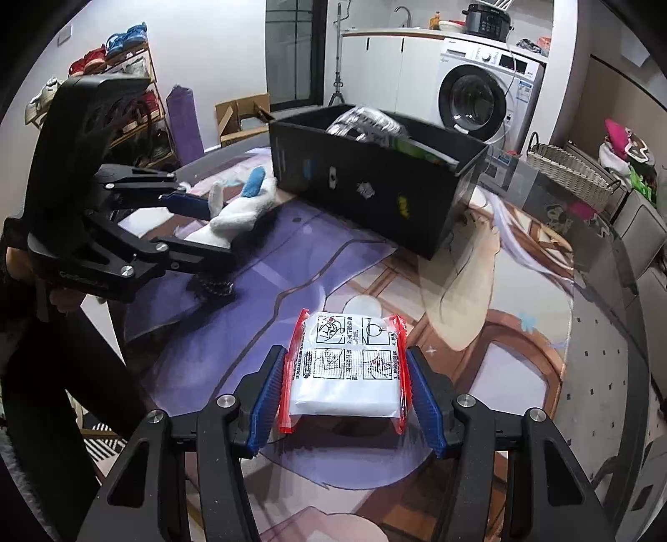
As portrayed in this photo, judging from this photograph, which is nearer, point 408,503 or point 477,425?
point 477,425

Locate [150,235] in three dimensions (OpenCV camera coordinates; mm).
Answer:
(-199, -54, 200)

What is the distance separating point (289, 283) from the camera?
0.169 metres

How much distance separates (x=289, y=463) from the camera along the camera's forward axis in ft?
0.330

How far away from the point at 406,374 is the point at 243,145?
41.2cm

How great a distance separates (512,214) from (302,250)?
24.5cm

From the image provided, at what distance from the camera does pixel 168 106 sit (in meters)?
0.720

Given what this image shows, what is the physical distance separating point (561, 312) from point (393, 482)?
19.1 centimetres

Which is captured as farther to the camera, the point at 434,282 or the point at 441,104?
the point at 441,104

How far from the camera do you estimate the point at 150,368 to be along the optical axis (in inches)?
4.81

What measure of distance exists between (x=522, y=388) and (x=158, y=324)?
0.246 metres

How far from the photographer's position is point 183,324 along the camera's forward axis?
0.474 feet

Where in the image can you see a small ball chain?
(214, 288)

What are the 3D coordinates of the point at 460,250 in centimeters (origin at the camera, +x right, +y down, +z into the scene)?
(9.7, -3.2, 19.9)

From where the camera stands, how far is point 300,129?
180 mm

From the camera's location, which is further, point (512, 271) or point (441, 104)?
point (441, 104)

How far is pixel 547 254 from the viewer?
20.9 cm

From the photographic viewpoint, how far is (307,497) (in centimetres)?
9.0
